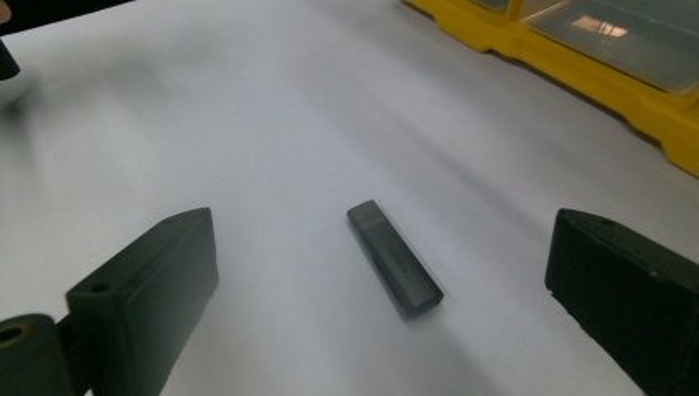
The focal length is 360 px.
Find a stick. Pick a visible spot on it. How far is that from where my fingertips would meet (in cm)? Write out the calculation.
Where the fingertips would meet: pixel (377, 218), depth ≈ 11.2 cm
Stick: pixel (394, 258), depth ≈ 16.3 cm
Forward = object depth - fingertip depth = 16.3 - 11.2 = 5.1 cm
Right of the fingertips ≈ 1.2 cm
Down from the fingertips ≈ 2.1 cm
Straight-line distance = sqrt(forward^2 + right^2 + down^2) = sqrt(5.1^2 + 1.2^2 + 2.1^2) = 5.6 cm
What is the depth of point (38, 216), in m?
0.21
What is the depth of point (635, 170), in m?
0.19
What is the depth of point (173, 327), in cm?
7.2
